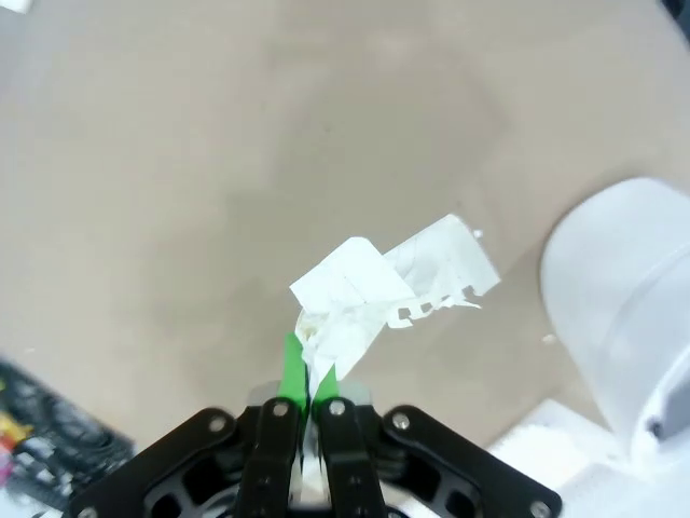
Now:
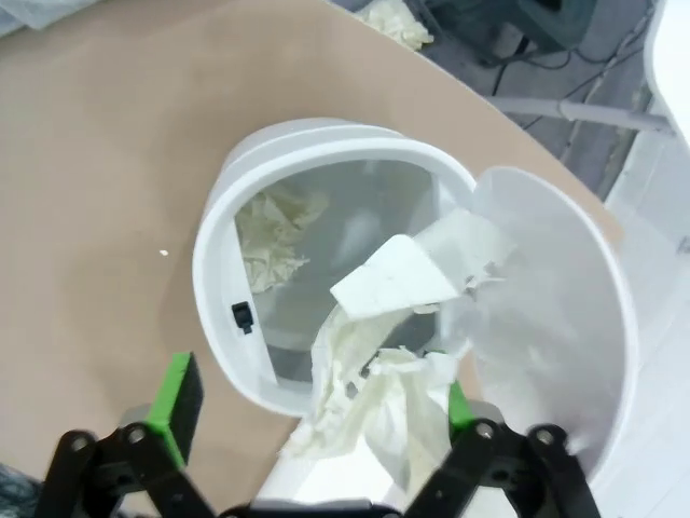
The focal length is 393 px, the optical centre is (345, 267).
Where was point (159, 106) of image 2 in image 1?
[532, 67]
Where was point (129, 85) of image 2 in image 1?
[506, 30]
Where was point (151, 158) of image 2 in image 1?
[508, 121]
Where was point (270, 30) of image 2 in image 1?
[639, 41]
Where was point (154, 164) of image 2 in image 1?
[510, 129]
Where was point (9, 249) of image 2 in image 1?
[255, 170]
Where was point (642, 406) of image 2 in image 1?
out of view
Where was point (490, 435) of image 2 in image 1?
on the gripper
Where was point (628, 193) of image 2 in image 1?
out of view
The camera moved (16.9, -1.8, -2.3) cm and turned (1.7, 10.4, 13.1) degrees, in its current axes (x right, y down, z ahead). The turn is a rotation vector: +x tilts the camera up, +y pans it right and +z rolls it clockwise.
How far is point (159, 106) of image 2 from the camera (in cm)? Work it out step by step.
Match in image 1: (532, 67)
Lens distortion: too large to triangulate
Depth ≈ 22.7 cm
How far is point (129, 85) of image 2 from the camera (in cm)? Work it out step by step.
Match in image 1: (506, 30)
Lens distortion: too large to triangulate
Depth ≈ 21.5 cm
